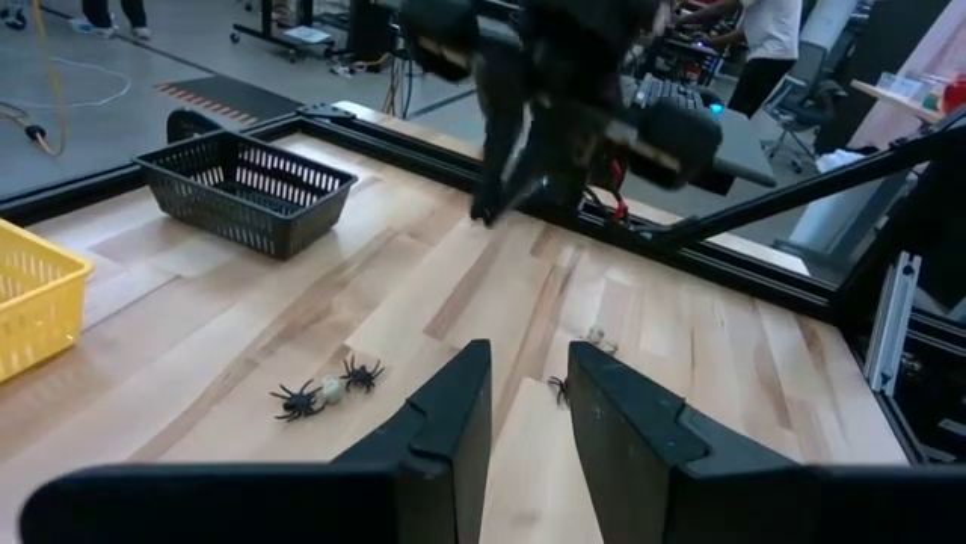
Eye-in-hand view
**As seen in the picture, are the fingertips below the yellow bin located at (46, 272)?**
Yes.

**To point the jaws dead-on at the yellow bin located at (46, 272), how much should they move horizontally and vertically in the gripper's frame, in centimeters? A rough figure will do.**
Aligning the claw with the yellow bin located at (46, 272) in the end effector's frame takes 28 cm to the left and 4 cm down.

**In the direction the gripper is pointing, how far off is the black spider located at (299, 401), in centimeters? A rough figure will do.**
Approximately 16 cm.

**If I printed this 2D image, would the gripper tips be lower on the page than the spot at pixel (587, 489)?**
No.

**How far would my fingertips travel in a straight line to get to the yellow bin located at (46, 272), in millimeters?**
About 333 mm from the yellow bin located at (46, 272).

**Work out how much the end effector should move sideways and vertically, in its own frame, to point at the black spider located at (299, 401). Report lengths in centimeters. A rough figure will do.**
The alignment correction needed for the black spider located at (299, 401) in the gripper frame is 13 cm to the left and 12 cm down.

